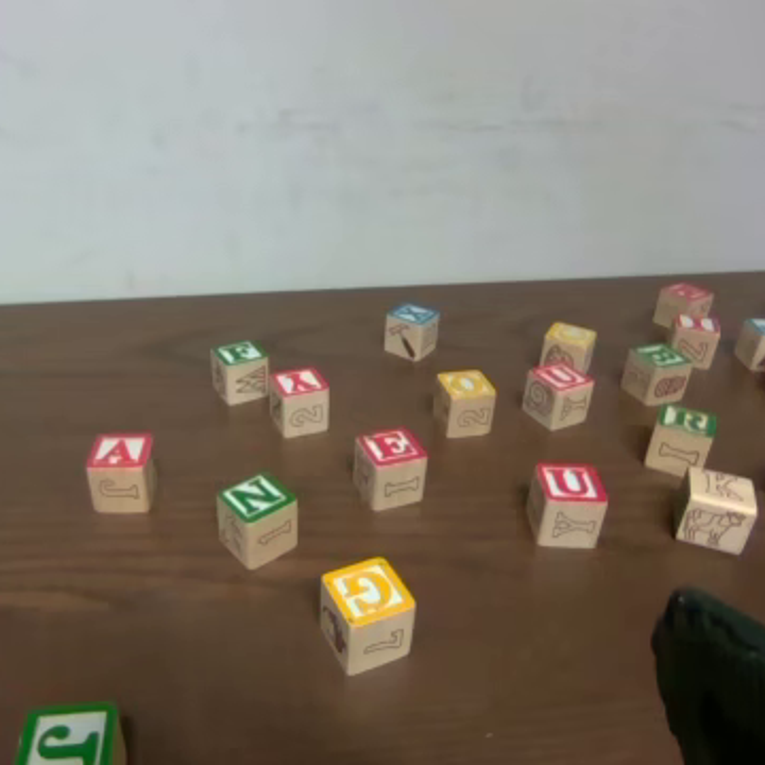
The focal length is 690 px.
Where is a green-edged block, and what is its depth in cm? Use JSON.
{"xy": [69, 736], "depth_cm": 22.7}
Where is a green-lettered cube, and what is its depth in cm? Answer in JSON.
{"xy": [258, 502], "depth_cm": 33.0}
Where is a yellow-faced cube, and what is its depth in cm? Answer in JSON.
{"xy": [366, 615], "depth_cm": 27.3}
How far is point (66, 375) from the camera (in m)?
0.49
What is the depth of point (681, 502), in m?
0.35
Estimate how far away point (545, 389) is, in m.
0.43
